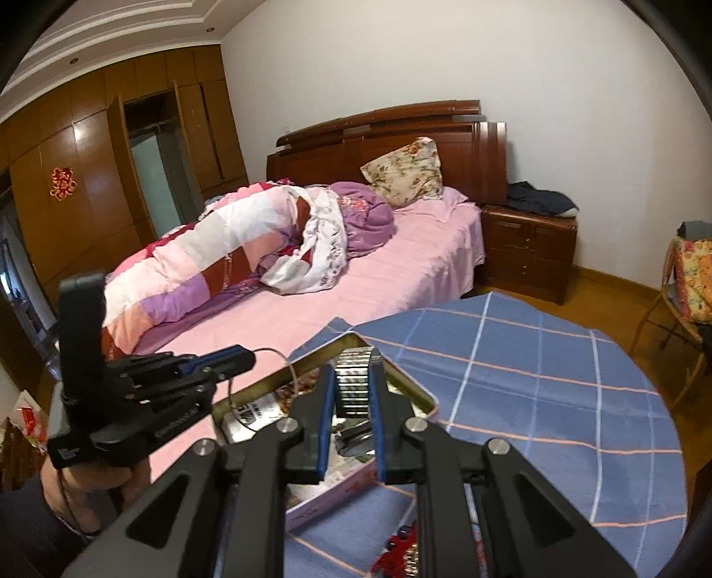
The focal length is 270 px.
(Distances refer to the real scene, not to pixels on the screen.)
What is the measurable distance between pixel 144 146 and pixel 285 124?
188.5cm

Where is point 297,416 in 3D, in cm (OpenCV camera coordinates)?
(-1.6, 3.7, 8.4)

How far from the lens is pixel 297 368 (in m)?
0.309

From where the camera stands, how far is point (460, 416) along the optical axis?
10.11 inches

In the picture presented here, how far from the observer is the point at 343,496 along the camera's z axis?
0.647 feet

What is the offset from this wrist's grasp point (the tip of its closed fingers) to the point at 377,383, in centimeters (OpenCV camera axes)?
(1.1, -0.6, -2.7)

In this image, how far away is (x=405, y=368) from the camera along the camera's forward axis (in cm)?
32.8

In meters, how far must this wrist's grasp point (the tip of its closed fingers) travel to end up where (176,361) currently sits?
0.145

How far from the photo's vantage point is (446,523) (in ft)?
0.129

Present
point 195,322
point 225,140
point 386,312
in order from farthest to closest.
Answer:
point 225,140 → point 195,322 → point 386,312

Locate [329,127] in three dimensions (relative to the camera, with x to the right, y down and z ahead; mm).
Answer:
(-136, -1318, 1733)

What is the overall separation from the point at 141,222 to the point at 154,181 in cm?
104.2

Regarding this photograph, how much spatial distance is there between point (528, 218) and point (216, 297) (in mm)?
1409

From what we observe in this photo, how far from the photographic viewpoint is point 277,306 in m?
0.794

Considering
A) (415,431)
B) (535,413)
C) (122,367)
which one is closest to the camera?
(415,431)

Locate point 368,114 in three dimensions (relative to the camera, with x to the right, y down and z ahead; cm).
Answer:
(14.4, -127.0, 151.0)

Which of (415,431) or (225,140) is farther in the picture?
(225,140)

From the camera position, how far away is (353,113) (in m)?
1.672

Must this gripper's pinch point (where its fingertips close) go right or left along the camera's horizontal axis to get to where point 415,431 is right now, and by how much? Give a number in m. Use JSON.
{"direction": "right", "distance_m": 0.019}

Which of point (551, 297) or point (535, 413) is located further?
point (551, 297)

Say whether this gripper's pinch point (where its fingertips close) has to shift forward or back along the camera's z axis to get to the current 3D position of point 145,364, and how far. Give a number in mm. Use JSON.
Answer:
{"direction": "forward", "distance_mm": 42}

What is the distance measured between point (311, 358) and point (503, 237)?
51.60 inches

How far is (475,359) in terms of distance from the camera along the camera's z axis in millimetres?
309

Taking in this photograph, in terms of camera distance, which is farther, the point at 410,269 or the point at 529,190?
the point at 529,190

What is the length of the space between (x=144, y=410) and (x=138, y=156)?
3607mm

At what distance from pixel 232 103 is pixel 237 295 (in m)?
2.779

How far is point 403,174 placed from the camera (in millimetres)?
1321
